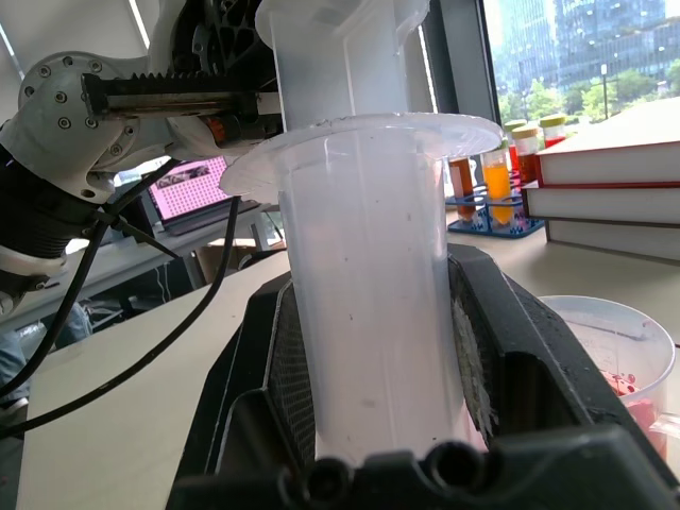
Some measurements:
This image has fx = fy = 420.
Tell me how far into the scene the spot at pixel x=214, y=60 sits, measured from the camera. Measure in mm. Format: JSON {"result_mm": 147}
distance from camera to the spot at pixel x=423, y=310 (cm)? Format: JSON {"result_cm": 7.8}
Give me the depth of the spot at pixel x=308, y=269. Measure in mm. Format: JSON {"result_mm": 82}
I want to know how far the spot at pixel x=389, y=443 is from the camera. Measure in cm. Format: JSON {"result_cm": 8.2}
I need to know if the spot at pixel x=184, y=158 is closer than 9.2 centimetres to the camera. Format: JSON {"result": false}
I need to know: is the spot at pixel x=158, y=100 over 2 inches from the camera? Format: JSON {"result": true}
